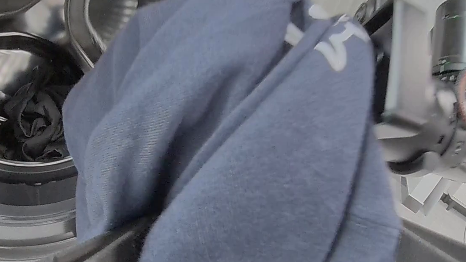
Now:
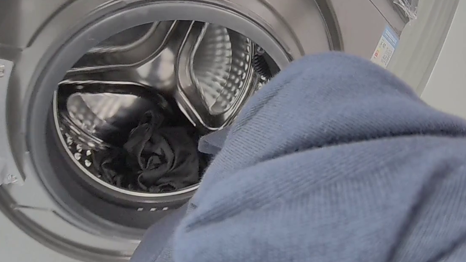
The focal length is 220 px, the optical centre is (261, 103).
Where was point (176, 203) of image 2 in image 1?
[62, 173]
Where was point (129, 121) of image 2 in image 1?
[19, 86]
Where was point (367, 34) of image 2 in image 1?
out of view
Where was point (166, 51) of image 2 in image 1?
out of view
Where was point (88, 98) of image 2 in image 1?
out of view
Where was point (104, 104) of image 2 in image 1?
out of view
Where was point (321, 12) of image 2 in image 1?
out of view
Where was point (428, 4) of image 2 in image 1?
out of view
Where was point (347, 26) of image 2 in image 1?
out of view
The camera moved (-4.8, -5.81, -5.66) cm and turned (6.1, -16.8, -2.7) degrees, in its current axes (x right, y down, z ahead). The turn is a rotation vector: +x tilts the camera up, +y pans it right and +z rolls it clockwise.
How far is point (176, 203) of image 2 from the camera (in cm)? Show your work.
In image 1: (62, 173)
Lens distortion: too large to triangulate
Depth by eye ~ 32.8 cm
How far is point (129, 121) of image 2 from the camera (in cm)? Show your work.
In image 1: (19, 86)
Lens distortion: too large to triangulate
Depth by eye ~ 45.3 cm
